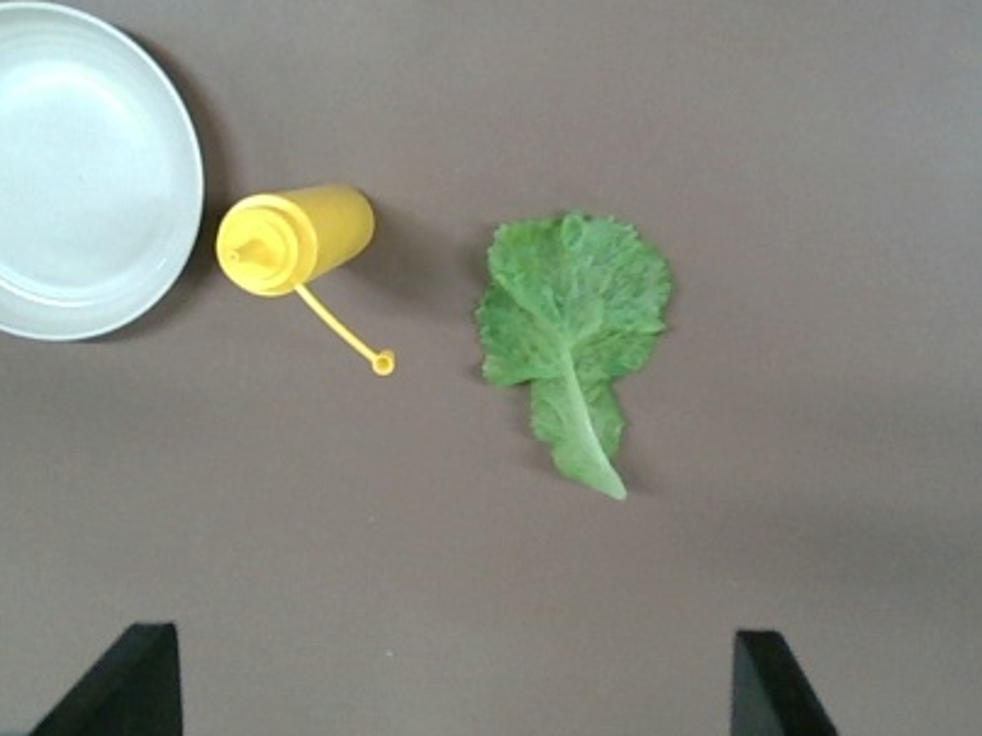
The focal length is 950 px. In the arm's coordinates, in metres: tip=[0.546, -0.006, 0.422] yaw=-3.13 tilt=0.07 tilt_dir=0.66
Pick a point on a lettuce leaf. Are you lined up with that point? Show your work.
Lettuce leaf: at (578, 293)
Going straight down, the gripper lands at: (540, 302)
Offset right in the picture ≈ 0.022 m
Offset up in the picture ≈ 0.005 m
Picture right, in the arm's axes = (cos(yaw), sin(yaw)) = (cos(-3.13), sin(-3.13)) = (-1.000, -0.012)
Picture up, in the arm's axes = (-sin(yaw), cos(yaw)) = (0.012, -1.000)
Move = offset right × picture right + offset up × picture up = 0.022 × (-1.000, -0.012) + 0.005 × (0.012, -1.000) = (-0.022, -0.005) m
Target = tip + move = (0.546, -0.006) + (-0.022, -0.005) = (0.524, -0.011) m
Length of the move = √((-0.022)² + (-0.005)²) = 0.023 m
Lined up (within 0.02 m)? 0.023 ≥ 0.02, so no
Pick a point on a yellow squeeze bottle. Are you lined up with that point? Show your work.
Yellow squeeze bottle: at (286, 237)
Going straight down, the gripper lands at: (540, 302)
Offset right in the picture ≈ -0.114 m
Offset up in the picture ≈ 0.050 m
Picture right, in the arm's axes = (cos(yaw), sin(yaw)) = (cos(-3.13), sin(-3.13)) = (-1.000, -0.012)
Picture up, in the arm's axes = (-sin(yaw), cos(yaw)) = (0.012, -1.000)
Move = offset right × picture right + offset up × picture up = -0.114 × (-1.000, -0.012) + 0.050 × (0.012, -1.000) = (0.115, -0.049) m
Target = tip + move = (0.546, -0.006) + (0.115, -0.049) = (0.661, -0.055) m
Length of the move = √(0.115² + (-0.049)²) = 0.125 m
Lined up (within 0.02 m)? 0.125 ≥ 0.02, so no
